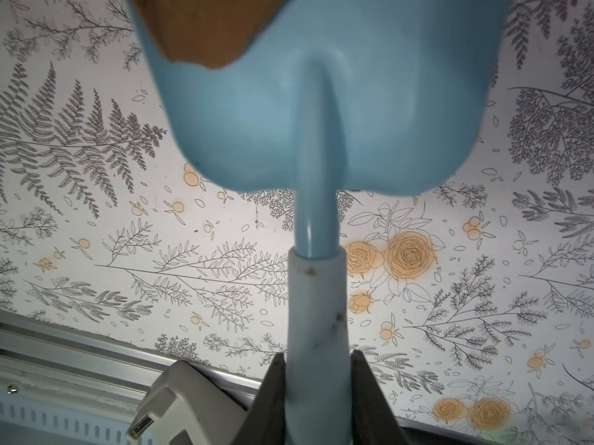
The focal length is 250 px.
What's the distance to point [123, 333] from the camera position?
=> 0.244 m
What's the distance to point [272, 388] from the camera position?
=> 0.075 m
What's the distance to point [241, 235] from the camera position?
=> 0.206 m
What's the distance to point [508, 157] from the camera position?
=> 0.169 m
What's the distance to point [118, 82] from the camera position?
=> 0.186 m
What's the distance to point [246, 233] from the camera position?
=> 0.205 m
